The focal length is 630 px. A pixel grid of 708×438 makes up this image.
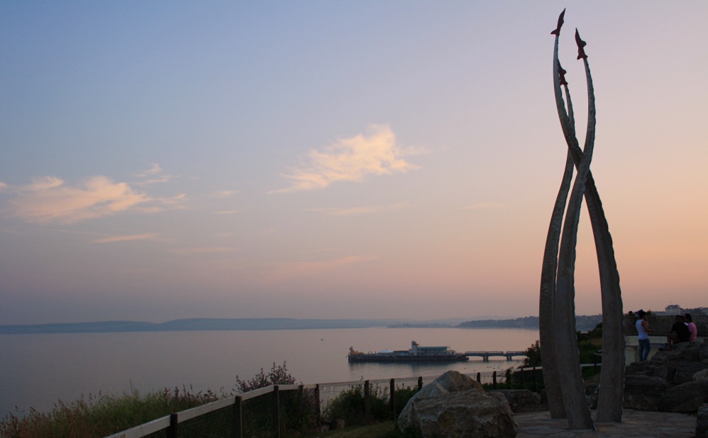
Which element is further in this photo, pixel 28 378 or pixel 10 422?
pixel 28 378

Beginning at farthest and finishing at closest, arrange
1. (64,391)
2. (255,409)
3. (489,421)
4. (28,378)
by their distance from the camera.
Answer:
1. (28,378)
2. (64,391)
3. (255,409)
4. (489,421)

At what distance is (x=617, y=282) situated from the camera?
11164mm

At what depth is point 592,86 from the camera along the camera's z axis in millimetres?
11977

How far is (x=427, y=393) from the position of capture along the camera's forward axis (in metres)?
10.1

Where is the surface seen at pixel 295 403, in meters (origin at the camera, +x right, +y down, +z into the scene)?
(-1.06, 3.33, 11.40)

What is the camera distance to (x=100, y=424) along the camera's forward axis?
391 inches

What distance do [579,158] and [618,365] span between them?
145 inches

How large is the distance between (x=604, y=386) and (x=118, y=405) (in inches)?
331

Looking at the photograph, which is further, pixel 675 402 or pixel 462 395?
pixel 675 402

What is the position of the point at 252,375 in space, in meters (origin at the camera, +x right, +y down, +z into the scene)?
(-9.16, 14.21, 57.22)

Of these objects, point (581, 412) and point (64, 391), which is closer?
point (581, 412)

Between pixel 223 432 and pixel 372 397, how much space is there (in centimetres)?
421

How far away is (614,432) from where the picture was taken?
9.59 metres

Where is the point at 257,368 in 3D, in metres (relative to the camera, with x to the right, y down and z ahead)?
(-11.43, 17.58, 74.50)

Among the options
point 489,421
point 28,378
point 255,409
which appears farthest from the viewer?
point 28,378

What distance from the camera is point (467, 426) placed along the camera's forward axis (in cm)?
869

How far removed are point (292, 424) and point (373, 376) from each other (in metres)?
58.8

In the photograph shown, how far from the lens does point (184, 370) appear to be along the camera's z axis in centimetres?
7131

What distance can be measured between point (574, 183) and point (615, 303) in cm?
221

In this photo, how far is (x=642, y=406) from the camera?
12188 millimetres

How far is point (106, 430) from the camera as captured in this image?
977cm

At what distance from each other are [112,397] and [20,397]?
31947 millimetres
